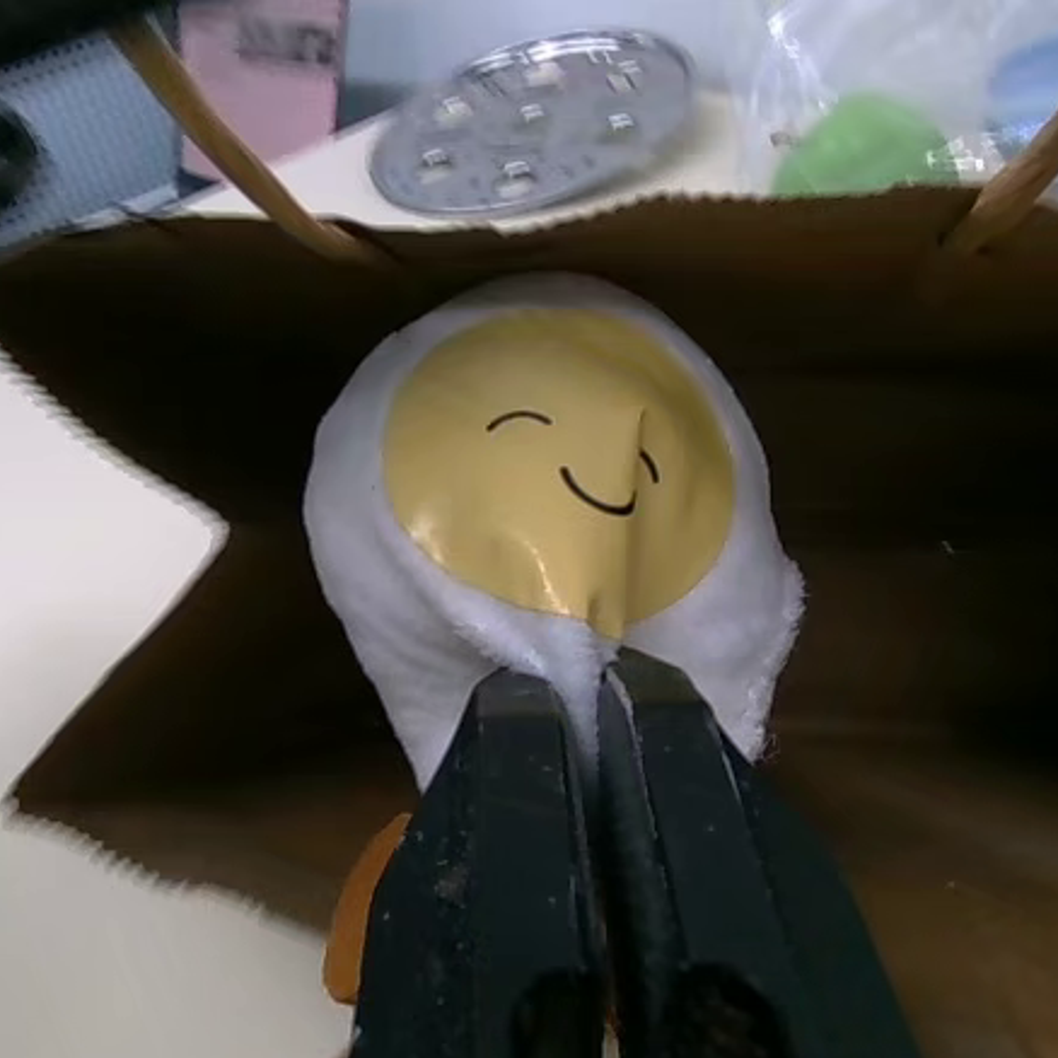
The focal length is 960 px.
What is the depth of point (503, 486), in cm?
10.7
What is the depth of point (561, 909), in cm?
6.2
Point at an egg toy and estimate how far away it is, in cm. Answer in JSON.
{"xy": [551, 518], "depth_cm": 10.4}
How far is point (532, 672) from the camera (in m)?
0.093
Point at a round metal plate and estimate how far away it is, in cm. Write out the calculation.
Position in the image: (527, 109)
Endpoints: (370, 165), (697, 88)
Size in pixels = sqrt((697 - 370)**2 + (165 - 88)**2) = 336 px
Physical size ~ 21.2 cm
Distance = focal length * physical size / size in pixels = 960 * 21.2 / 336 = 60.6 cm
